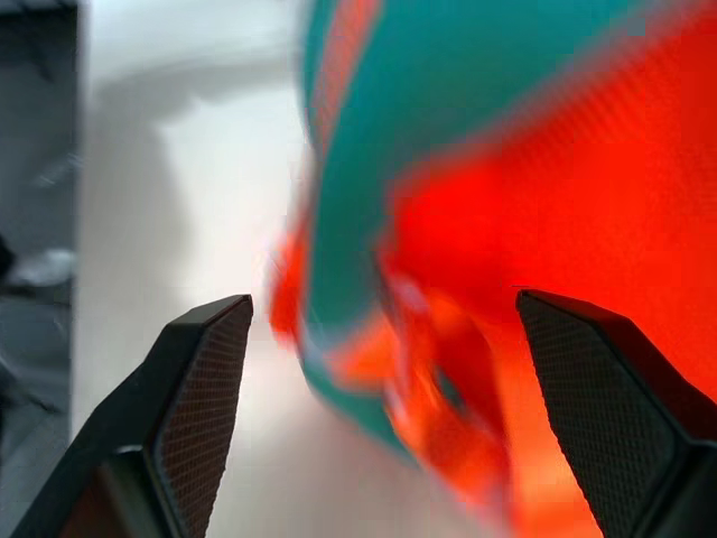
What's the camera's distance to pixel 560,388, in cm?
8.6 centimetres.
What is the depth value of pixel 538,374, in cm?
9.7 centimetres.
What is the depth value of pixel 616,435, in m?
0.068 metres.
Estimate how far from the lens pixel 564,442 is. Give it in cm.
8.5 centimetres.
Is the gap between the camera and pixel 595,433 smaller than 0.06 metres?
No.
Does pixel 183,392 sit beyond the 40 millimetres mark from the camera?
Yes.
